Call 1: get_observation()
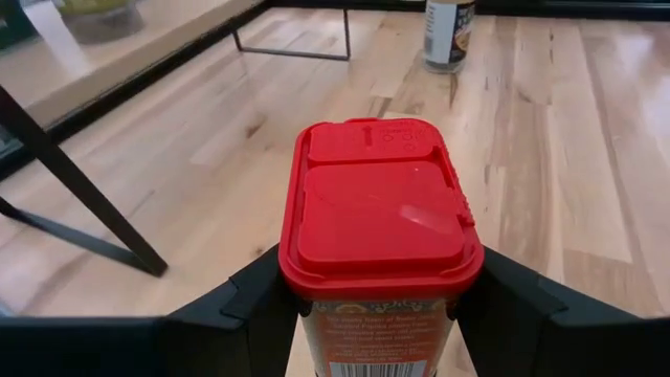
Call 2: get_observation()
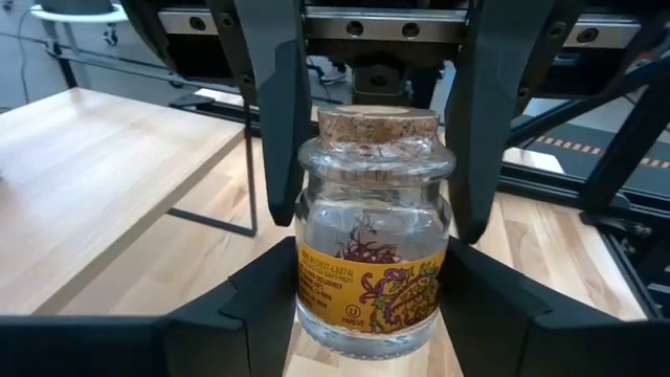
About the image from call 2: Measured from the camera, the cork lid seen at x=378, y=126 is 0.07 m away.
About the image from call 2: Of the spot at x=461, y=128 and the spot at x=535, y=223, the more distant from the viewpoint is the spot at x=535, y=223.
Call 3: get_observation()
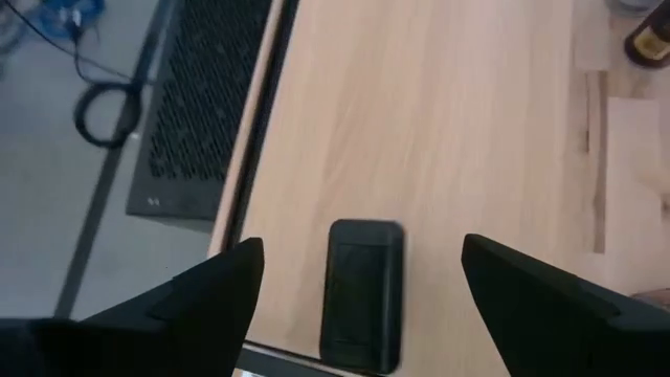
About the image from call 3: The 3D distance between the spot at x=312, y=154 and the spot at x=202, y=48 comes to 0.52 m.
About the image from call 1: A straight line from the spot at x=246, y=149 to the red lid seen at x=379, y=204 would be 0.31 m long.
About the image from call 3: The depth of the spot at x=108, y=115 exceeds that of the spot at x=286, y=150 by 1.11 m.
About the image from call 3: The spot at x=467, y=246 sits 0.11 m from the camera.
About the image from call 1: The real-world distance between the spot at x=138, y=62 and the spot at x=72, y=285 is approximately 0.18 m.
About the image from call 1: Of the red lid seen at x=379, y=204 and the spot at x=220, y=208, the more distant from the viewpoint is the spot at x=220, y=208.
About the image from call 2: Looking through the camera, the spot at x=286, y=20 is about 0.10 m away.
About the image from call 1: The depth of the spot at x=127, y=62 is 0.20 m.
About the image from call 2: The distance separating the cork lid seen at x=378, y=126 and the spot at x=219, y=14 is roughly 0.07 m.
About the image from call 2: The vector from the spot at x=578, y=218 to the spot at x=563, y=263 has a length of 0.13 m.
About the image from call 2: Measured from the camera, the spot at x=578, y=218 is 0.52 m away.
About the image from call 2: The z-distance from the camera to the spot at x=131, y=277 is 0.35 m.
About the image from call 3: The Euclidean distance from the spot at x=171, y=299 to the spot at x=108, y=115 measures 1.60 m.
